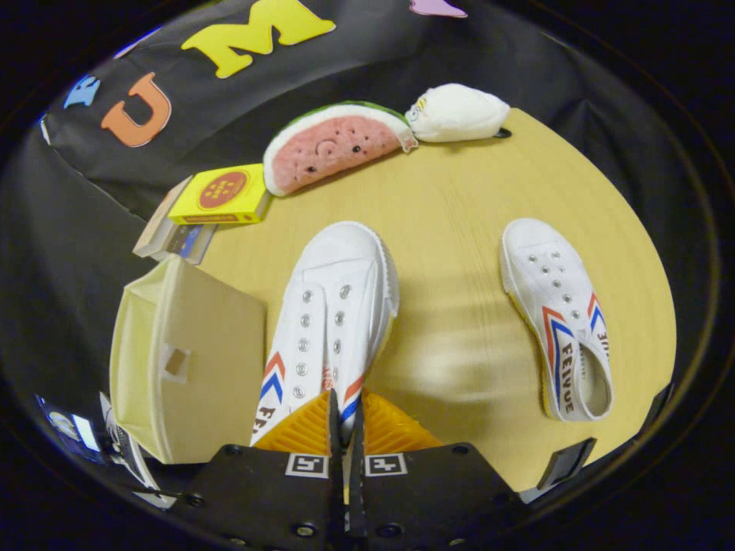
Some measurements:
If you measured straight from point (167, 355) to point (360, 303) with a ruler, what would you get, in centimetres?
About 20.1 centimetres apart.
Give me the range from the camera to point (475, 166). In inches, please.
Around 14.1 inches.
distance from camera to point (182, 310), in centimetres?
Maybe 20.3 centimetres.
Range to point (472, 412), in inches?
Approximately 7.6 inches.
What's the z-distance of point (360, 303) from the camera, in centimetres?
Estimated at 13.9 centimetres.
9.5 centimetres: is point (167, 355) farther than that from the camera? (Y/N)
Y.
